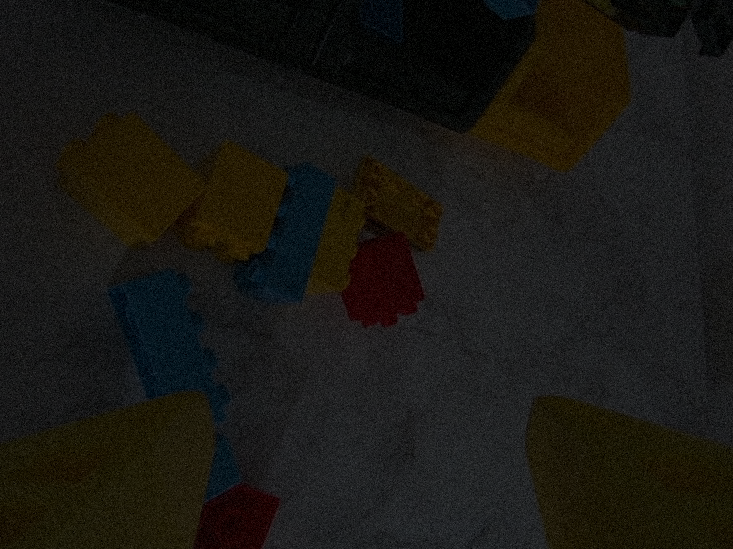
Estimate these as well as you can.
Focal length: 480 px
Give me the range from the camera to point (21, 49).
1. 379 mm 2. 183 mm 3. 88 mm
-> 2
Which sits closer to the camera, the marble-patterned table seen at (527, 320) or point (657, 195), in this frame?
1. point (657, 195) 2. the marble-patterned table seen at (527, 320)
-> 2
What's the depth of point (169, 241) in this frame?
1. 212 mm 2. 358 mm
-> 1
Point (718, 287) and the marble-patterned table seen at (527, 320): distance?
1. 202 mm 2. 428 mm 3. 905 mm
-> 2
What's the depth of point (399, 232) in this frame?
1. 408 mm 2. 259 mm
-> 2
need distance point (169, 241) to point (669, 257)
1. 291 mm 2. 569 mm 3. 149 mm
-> 2
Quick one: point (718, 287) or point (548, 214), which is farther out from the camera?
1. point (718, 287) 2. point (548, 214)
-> 1
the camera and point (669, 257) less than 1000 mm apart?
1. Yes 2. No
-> 1
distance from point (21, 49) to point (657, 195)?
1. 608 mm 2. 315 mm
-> 1
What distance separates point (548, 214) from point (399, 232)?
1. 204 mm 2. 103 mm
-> 1
